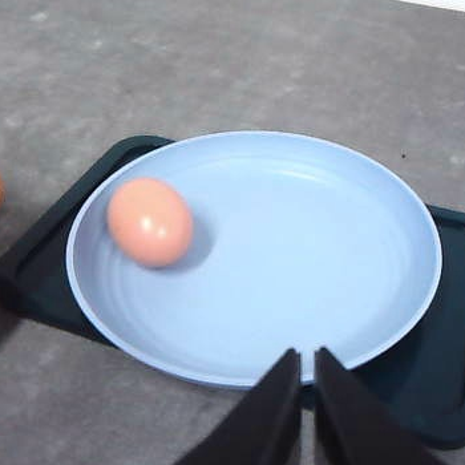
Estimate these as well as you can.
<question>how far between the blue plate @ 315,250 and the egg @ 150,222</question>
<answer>9.6 cm.</answer>
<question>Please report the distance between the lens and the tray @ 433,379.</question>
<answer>29.5 cm.</answer>
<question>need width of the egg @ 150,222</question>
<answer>4.9 cm.</answer>
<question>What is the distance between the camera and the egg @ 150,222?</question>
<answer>30.7 cm.</answer>
